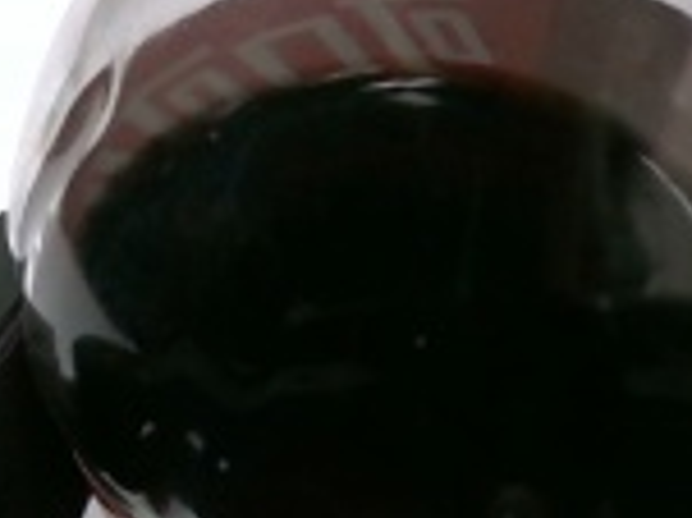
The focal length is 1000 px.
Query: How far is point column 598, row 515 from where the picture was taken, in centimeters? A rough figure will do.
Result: About 7 centimeters from the camera.
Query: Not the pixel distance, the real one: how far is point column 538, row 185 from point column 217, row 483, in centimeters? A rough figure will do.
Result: Looks like 3 centimeters.
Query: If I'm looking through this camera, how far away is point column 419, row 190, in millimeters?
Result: 63 millimeters.
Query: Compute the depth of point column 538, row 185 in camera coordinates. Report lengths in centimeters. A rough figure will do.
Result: It's about 6 centimeters away.
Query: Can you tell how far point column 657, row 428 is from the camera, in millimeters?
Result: Roughly 65 millimeters from the viewpoint.
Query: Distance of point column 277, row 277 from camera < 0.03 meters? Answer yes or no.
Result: No
